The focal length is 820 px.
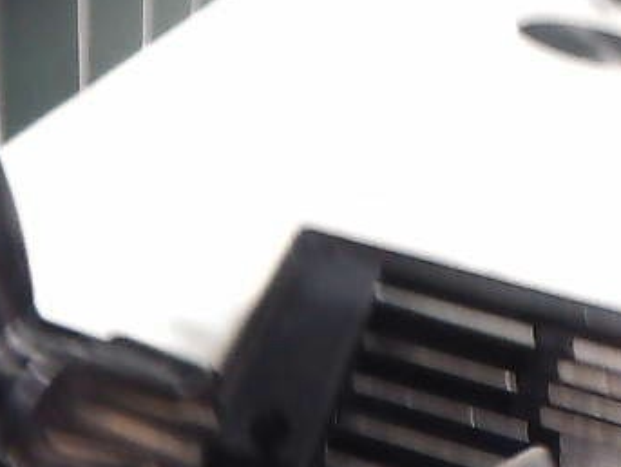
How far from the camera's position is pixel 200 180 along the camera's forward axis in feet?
1.610

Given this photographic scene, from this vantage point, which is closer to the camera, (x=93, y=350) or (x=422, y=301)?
(x=93, y=350)

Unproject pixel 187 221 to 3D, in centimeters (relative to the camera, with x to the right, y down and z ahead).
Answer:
(-6.7, -0.6, 45.0)

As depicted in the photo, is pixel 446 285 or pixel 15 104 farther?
pixel 446 285

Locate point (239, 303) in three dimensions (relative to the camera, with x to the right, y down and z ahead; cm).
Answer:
(-3.4, 3.4, 39.5)

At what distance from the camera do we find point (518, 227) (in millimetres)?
501

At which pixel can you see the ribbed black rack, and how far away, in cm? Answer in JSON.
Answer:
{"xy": [601, 447], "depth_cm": 42.5}

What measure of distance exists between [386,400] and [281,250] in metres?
0.099

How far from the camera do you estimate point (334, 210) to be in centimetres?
48.4

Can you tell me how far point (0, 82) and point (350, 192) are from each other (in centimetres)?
21.7

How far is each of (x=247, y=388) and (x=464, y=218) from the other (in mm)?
216

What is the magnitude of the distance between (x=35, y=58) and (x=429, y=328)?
0.763ft

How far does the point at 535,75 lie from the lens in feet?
2.431

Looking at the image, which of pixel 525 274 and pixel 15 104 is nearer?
pixel 15 104

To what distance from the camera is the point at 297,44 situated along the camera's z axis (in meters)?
0.714

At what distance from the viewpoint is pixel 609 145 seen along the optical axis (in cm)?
63.1

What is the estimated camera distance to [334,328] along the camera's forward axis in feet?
1.244

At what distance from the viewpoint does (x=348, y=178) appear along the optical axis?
1.706 ft
